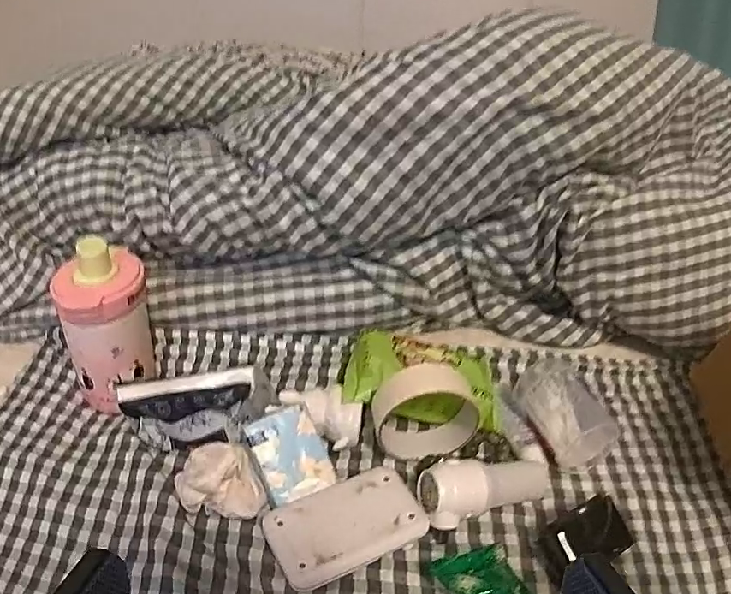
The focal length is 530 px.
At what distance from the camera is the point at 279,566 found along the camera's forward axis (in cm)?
31.9

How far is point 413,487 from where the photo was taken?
387mm

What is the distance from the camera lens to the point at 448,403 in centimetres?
43.0

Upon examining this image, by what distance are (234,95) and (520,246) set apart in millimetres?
364

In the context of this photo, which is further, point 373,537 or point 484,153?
point 484,153

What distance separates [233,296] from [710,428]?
18.45 inches

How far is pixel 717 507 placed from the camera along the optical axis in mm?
357

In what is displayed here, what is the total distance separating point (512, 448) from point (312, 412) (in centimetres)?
17.0

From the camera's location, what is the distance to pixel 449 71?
42.7cm

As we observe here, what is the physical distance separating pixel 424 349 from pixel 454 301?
0.337 ft

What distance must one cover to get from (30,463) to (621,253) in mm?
577

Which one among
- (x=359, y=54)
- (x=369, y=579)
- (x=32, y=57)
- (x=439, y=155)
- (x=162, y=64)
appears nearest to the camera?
(x=369, y=579)

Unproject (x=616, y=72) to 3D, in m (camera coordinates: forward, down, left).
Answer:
(0.443, -0.231, -0.241)

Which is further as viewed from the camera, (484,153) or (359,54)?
(359,54)

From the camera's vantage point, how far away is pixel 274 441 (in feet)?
1.194

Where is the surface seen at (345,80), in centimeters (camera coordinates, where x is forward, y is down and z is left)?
(44.5, -19.6, 1.6)

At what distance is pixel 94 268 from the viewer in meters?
0.391

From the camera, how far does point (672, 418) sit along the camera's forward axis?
0.451 meters

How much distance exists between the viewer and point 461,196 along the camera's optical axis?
481 mm

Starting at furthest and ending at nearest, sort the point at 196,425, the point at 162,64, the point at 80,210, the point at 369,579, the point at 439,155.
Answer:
the point at 162,64, the point at 80,210, the point at 439,155, the point at 196,425, the point at 369,579

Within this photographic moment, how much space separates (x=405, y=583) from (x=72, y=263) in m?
0.376

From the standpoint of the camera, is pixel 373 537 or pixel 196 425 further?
pixel 196 425

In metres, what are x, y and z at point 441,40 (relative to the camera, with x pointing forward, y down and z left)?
(0.444, -0.240, -0.070)
